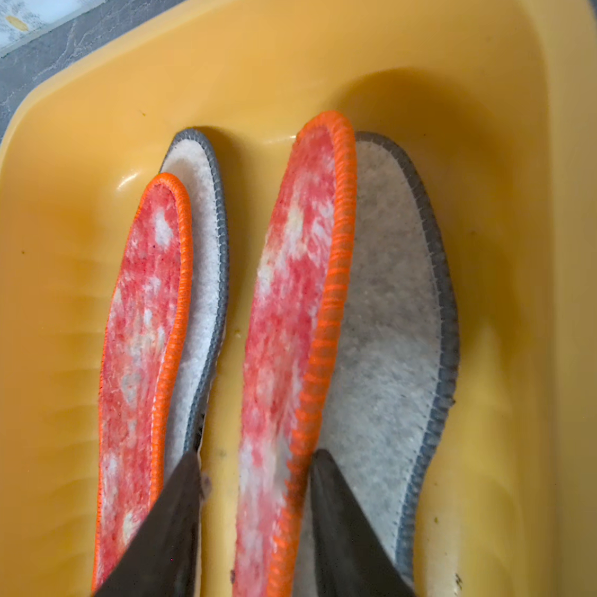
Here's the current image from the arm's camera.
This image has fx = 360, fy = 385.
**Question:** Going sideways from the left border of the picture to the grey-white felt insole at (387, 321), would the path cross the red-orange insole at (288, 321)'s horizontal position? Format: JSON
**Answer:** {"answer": "yes"}

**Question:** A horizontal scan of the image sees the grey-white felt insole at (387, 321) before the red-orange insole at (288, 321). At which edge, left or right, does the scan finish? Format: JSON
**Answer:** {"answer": "left"}

